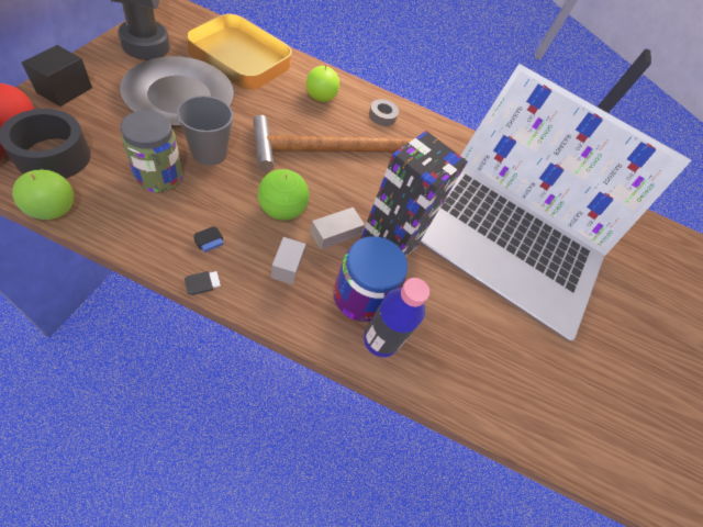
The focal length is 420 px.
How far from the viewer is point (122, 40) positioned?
775 millimetres

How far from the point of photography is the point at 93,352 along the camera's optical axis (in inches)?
48.95

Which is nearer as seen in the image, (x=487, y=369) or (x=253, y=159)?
(x=487, y=369)

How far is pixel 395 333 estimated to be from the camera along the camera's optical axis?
512 mm

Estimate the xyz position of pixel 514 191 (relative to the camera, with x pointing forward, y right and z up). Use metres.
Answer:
(0.785, 0.305, 0.134)

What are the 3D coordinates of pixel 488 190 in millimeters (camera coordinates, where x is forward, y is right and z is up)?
(786, 256, 137)

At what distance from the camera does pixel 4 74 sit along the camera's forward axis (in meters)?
0.78

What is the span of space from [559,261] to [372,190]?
0.35 meters

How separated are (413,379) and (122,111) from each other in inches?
25.74

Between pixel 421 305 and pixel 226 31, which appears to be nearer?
pixel 421 305

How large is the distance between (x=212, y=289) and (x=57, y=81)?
439mm

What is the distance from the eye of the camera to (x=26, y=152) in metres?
0.58

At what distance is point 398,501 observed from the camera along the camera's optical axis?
120.1cm

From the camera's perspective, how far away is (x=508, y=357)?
0.62 metres

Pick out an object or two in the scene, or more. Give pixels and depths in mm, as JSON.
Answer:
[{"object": "plate", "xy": [173, 85], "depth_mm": 776}, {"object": "block", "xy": [288, 260], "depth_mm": 592}, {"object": "plug", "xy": [209, 238], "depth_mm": 613}, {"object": "box", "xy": [413, 191], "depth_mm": 526}]

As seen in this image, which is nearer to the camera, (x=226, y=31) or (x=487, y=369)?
(x=487, y=369)

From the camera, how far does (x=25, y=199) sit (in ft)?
1.78

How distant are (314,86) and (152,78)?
0.974 ft
